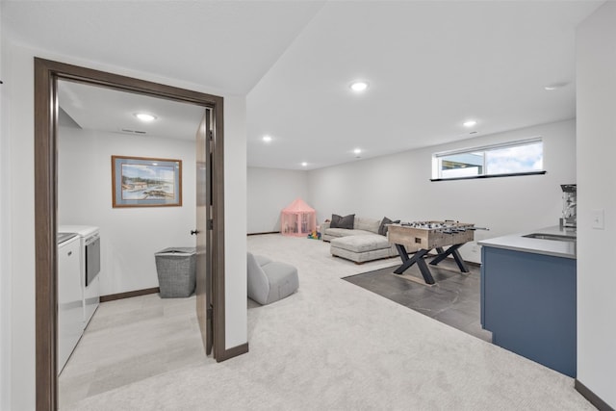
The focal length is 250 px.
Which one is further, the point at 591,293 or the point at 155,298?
the point at 155,298

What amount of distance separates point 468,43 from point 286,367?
2730mm

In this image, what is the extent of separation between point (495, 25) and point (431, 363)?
2405 mm

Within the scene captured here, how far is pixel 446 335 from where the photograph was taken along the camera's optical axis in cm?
226

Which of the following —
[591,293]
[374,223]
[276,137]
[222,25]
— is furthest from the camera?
[374,223]

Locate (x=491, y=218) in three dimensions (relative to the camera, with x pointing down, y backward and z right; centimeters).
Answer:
(24, -440, 327)

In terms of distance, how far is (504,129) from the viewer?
4.10 metres

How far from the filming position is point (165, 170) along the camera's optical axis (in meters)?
3.35

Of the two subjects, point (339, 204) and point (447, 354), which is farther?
point (339, 204)

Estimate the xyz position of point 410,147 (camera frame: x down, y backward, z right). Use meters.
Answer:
(-1.28, -5.50, 2.28)

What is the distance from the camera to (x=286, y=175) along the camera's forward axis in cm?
916

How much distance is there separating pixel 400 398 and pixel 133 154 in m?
3.72

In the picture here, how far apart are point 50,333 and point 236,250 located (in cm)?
112

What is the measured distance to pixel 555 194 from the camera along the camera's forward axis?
3709 millimetres

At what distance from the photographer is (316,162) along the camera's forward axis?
7641 mm

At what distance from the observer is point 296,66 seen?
212 cm

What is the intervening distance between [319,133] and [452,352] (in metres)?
3.55

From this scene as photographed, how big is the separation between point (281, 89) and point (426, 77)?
1413 millimetres

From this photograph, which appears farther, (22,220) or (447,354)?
(447,354)

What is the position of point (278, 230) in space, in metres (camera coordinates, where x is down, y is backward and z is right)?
(0.92, -9.09, -1.08)

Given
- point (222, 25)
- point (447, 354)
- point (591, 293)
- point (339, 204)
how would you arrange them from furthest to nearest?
point (339, 204) → point (447, 354) → point (591, 293) → point (222, 25)

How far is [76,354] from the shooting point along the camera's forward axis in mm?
1988

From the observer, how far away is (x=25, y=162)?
1347 mm
